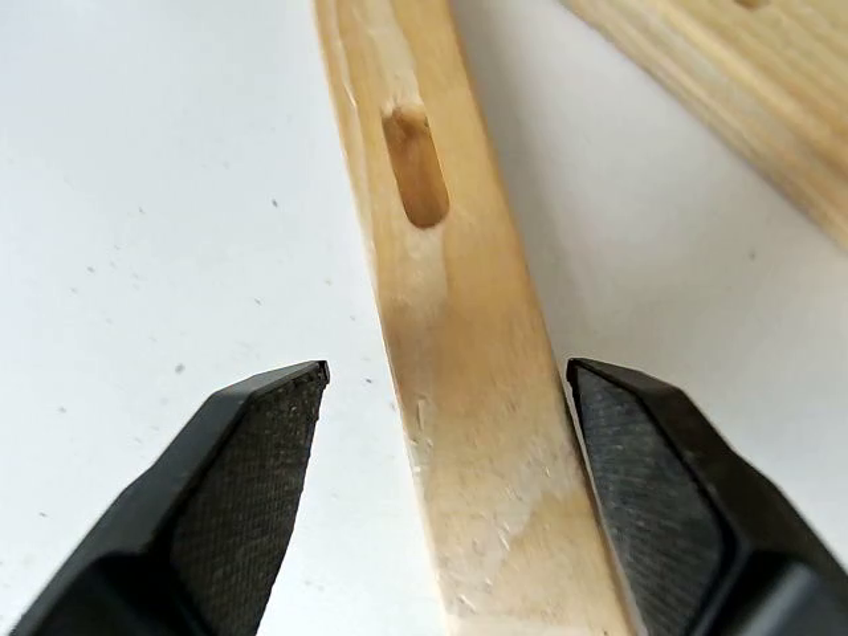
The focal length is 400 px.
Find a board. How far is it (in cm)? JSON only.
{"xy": [522, 566], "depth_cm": 8.5}
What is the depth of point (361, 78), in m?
0.123
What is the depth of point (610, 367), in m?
0.088
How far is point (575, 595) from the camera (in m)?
0.084
